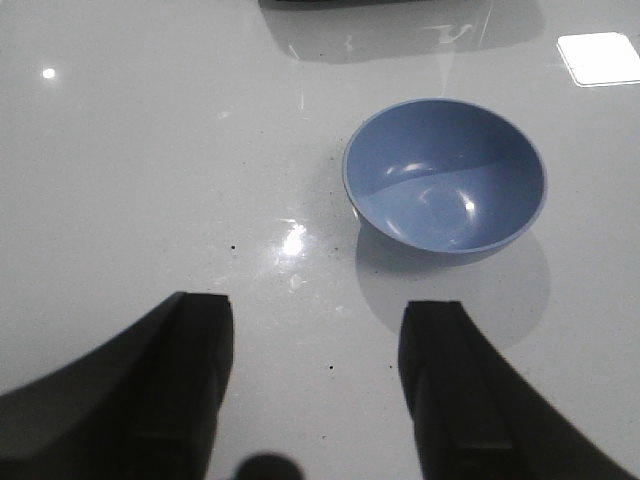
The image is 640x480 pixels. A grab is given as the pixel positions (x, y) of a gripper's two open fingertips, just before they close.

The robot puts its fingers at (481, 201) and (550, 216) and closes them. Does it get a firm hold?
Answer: Yes

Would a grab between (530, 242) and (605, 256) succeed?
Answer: No

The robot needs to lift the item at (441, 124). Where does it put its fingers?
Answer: [[470, 210], [539, 272]]

